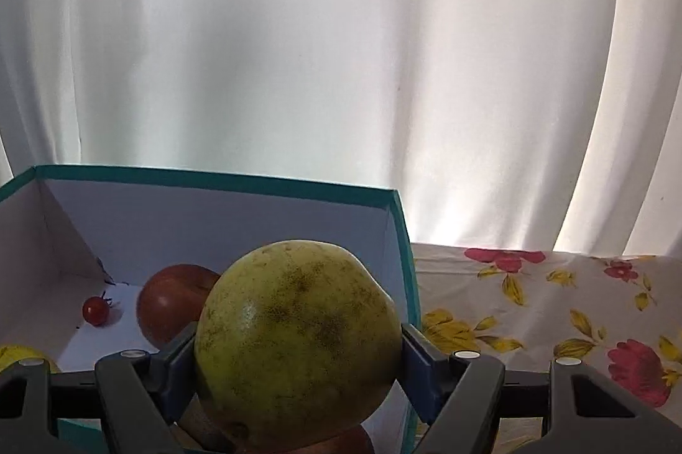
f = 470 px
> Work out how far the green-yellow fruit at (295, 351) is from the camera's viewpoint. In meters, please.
Around 0.101 meters
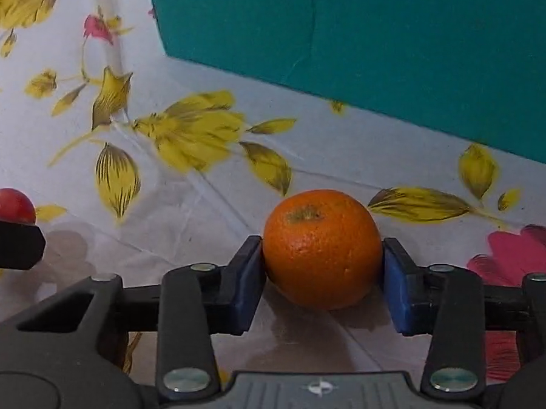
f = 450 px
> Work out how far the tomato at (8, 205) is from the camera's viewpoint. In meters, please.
Around 0.143 meters
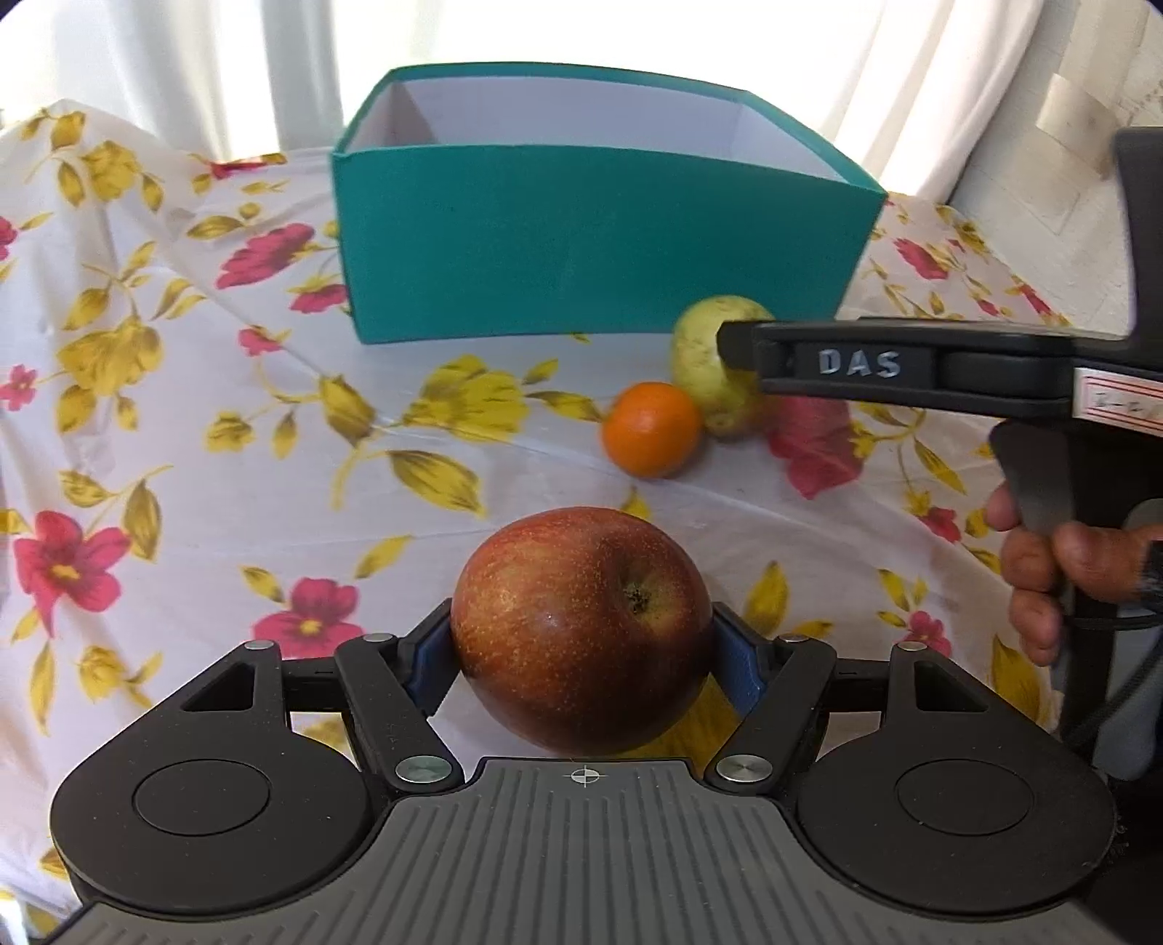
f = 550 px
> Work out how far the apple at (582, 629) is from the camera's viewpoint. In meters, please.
Around 0.101 meters
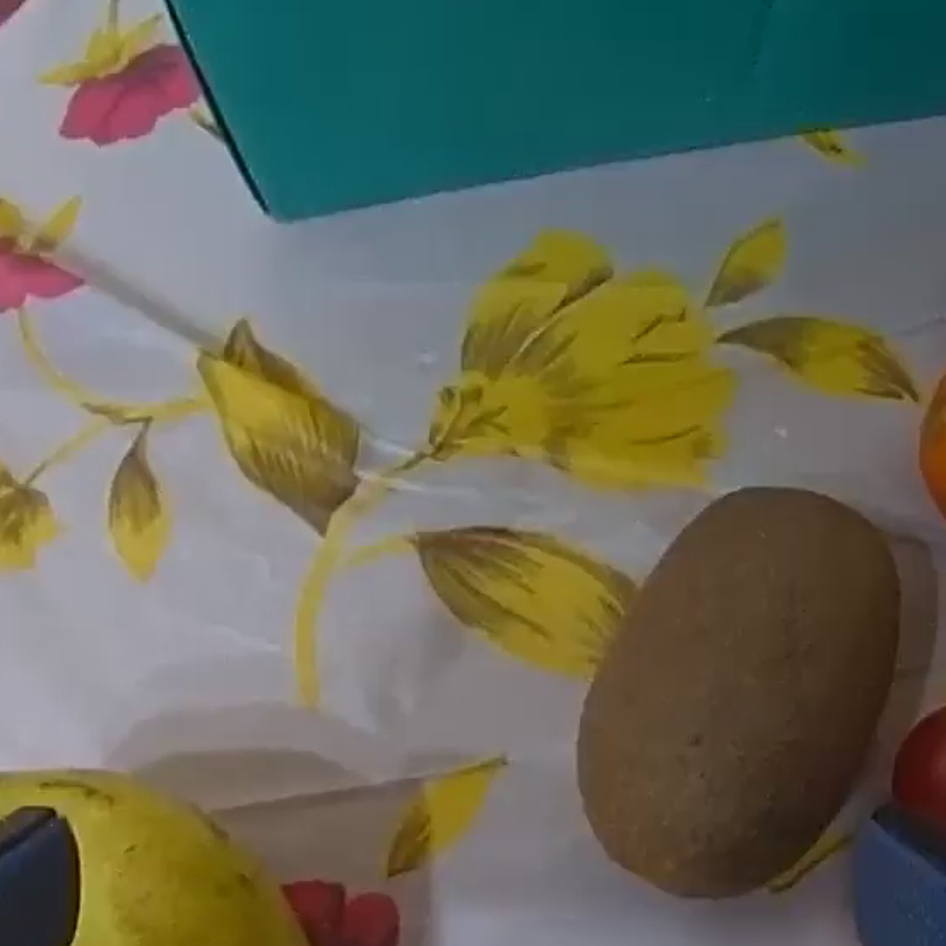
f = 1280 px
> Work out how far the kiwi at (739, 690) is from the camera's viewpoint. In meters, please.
Around 0.179 meters
